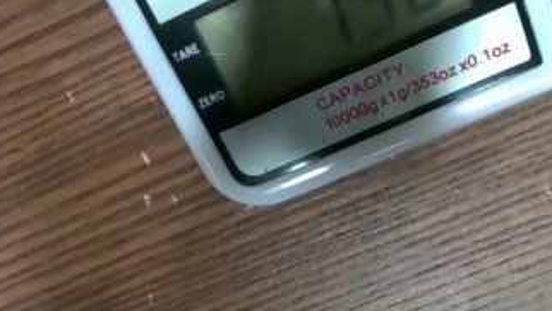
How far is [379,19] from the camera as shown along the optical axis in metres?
0.109

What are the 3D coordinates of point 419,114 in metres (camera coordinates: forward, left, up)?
(0.116, -0.030, 0.009)

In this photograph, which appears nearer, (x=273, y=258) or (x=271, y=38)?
(x=271, y=38)

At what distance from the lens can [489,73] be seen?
112 mm

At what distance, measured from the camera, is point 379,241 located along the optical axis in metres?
0.139

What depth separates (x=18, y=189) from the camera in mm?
145

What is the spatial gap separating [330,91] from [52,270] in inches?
3.53

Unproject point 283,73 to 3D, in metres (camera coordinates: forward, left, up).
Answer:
(0.114, -0.002, 0.017)

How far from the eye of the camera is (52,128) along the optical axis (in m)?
0.140

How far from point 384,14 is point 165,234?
0.254ft

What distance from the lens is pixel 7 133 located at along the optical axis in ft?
0.464

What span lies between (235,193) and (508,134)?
0.216ft

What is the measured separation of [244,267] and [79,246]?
43mm

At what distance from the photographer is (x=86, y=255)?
148 mm

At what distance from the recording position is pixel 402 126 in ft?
0.383

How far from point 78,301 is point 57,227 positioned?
0.071 feet

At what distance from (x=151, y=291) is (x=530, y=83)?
0.106m

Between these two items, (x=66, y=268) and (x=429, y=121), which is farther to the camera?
(x=66, y=268)

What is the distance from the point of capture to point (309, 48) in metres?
0.112

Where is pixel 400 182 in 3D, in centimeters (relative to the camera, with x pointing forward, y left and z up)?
(13.5, -3.1, -0.7)

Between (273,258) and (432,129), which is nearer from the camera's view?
(432,129)
